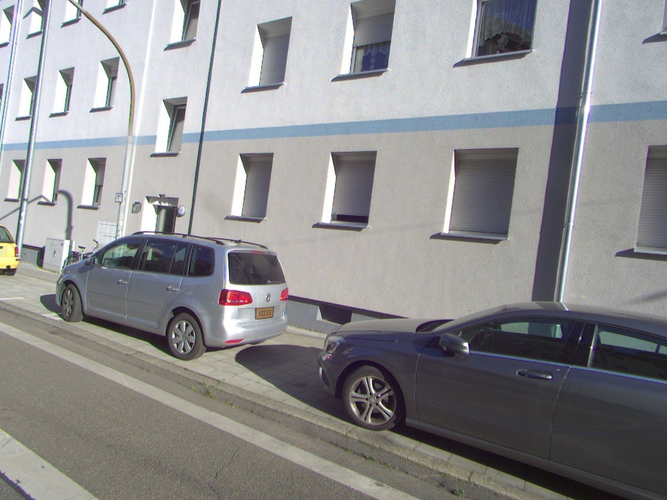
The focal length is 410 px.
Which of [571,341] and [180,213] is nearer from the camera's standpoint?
[571,341]

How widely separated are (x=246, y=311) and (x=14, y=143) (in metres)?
15.5

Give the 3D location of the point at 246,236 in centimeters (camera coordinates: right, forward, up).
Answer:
(-205, 953, 31)

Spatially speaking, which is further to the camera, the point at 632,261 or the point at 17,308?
the point at 17,308

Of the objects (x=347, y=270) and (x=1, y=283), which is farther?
(x=1, y=283)

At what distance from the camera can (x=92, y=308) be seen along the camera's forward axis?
249 inches

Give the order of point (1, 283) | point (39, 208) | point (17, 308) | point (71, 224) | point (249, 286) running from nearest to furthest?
1. point (249, 286)
2. point (17, 308)
3. point (1, 283)
4. point (71, 224)
5. point (39, 208)

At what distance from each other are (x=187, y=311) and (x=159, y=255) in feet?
3.08

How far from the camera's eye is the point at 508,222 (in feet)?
24.1

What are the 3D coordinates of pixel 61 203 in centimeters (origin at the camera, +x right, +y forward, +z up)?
(-921, 1341, 152)

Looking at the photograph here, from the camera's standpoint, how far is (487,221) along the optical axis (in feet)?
24.6

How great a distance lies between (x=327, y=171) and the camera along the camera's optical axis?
870 centimetres

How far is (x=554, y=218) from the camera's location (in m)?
6.70

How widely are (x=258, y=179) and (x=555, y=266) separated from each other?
6543mm

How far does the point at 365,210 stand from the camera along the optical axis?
339 inches

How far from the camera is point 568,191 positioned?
665cm

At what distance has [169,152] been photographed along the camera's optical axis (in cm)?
1176

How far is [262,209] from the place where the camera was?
9886 mm

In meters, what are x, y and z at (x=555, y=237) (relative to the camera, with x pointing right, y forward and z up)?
(3.46, 6.67, 0.19)

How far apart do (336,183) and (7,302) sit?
23.0ft

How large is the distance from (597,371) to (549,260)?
12.4 feet

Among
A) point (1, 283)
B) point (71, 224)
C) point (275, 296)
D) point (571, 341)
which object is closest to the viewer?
point (571, 341)

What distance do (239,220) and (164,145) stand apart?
4.01 m
